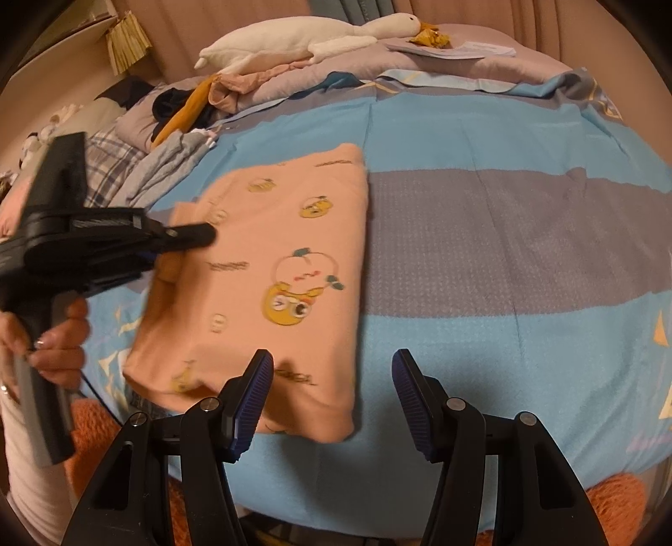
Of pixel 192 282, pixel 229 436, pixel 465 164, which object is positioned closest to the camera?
pixel 229 436

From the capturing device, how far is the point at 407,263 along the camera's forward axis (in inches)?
6.90

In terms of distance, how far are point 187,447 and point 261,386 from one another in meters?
0.04

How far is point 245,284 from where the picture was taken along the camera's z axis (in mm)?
157

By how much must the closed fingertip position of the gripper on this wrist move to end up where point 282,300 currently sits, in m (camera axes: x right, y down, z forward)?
(-0.032, -0.030, 0.019)

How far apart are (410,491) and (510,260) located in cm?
16.4

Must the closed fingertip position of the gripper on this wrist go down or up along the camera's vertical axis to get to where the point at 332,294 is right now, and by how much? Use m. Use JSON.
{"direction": "up", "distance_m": 0.033}

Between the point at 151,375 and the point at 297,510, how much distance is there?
12.7 centimetres

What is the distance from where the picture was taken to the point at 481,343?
0.13 metres

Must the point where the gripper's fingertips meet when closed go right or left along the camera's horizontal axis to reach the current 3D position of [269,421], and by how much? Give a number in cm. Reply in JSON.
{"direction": "left", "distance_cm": 3.6}

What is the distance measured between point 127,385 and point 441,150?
1.358 feet

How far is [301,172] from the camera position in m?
0.20

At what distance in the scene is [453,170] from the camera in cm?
22.0

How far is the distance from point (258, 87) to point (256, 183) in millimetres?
551

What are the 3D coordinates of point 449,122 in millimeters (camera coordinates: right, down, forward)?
(153, -222, 271)

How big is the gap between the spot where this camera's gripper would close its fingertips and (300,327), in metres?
0.03

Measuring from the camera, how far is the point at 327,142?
30.7 centimetres

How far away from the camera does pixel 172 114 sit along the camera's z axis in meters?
0.53

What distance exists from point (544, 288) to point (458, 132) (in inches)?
8.97

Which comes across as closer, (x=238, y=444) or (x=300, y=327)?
(x=238, y=444)

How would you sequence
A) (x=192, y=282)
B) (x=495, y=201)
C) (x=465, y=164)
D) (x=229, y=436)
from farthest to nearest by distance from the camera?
1. (x=465, y=164)
2. (x=495, y=201)
3. (x=192, y=282)
4. (x=229, y=436)

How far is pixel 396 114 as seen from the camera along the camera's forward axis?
31.0cm

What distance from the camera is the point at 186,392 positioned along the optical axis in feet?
0.43

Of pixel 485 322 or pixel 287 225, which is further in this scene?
pixel 287 225

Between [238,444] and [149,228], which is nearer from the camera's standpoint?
[238,444]

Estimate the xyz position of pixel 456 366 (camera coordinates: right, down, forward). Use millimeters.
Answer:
(69, 44, 131)

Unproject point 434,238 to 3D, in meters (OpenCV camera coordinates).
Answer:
(0.074, -0.037, 0.181)
